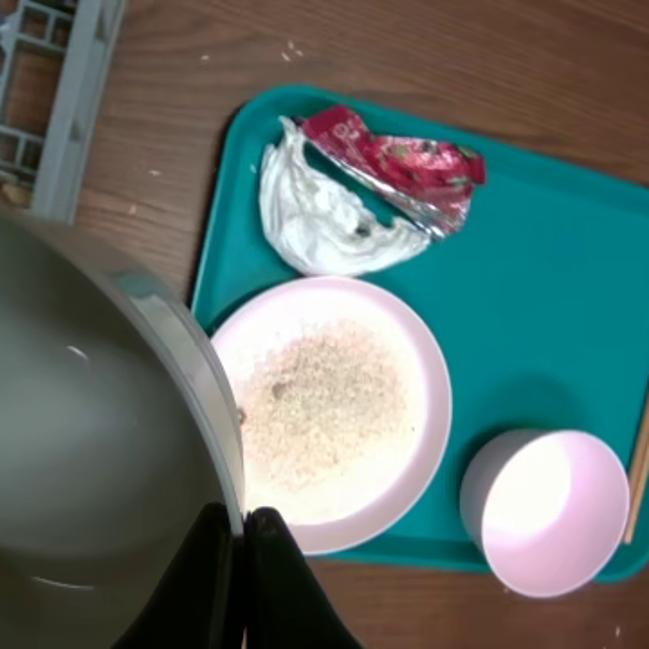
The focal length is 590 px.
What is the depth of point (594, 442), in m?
0.405
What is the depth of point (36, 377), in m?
0.140
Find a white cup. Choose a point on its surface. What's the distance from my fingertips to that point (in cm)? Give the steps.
Where the fingertips would meet: at (235, 533), depth ≈ 9.5 cm
White cup: at (547, 478), depth ≈ 44.5 cm
Ahead = object depth − fingertip depth = 44.5 − 9.5 = 35.0 cm
Right of the fingertips ≈ 23.4 cm
Down from the fingertips ≈ 8.3 cm
Total distance = √(ahead² + right² + down²) = √(35.0² + 23.4² + 8.3²) = 42.9 cm
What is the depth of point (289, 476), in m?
0.400
